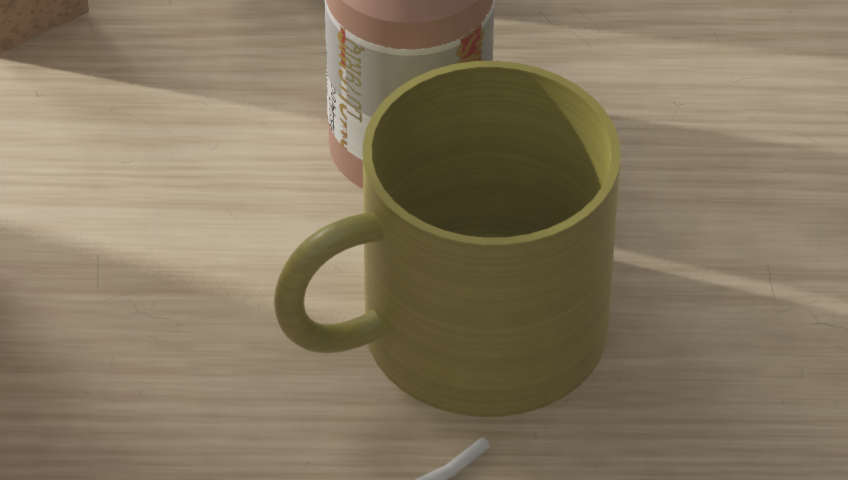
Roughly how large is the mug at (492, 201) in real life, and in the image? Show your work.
True span ≈ 11.9 cm
Edge pixels: (405, 392), (551, 72)
Span in the image = √((551 - 405)² + (392 - 72)²) = 352 px
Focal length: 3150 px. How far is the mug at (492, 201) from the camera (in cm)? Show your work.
Distance from the camera = focal length × true span / span in the image = 3150 × 11.9 / 352 = 106.5 cm
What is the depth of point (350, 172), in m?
1.135
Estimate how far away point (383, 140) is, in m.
1.050
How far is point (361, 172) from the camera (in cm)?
113.0
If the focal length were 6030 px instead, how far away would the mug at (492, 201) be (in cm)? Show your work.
Distance from the camera = focal length × true span / span in the image = 6030 × 11.9 / 352 = 203.9 cm
